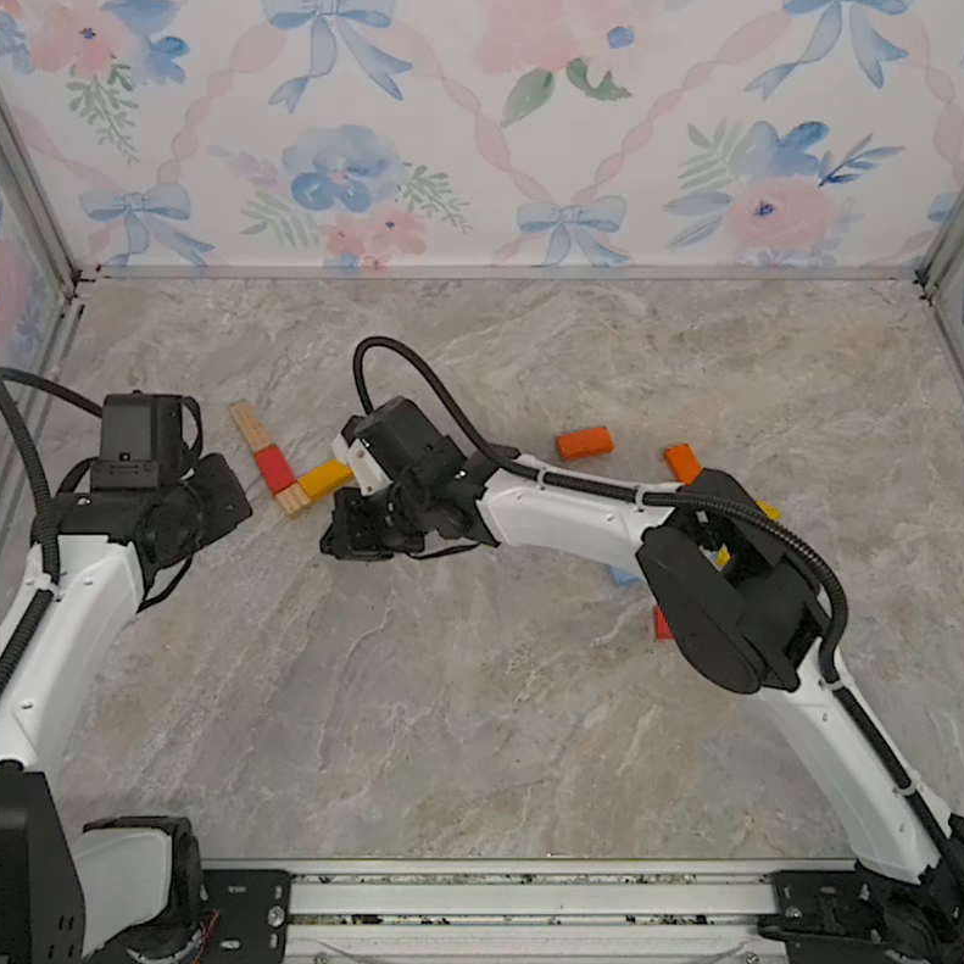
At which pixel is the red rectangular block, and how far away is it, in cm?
(274, 469), 103.5 cm
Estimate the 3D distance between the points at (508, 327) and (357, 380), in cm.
32.9
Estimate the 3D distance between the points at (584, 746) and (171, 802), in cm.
38.0
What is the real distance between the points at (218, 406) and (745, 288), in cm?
70.7
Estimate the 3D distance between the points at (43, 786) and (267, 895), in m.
0.426
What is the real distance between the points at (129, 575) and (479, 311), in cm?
69.5
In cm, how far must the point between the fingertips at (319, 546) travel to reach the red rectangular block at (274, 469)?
11.7
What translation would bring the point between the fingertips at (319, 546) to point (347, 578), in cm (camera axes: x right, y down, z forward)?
3.1, 3.1, -1.1
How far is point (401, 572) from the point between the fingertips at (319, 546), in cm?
9.1
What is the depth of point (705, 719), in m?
0.869
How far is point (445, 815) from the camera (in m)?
0.814
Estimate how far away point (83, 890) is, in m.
0.466
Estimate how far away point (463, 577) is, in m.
0.958
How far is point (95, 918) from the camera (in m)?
0.535
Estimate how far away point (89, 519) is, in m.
0.599
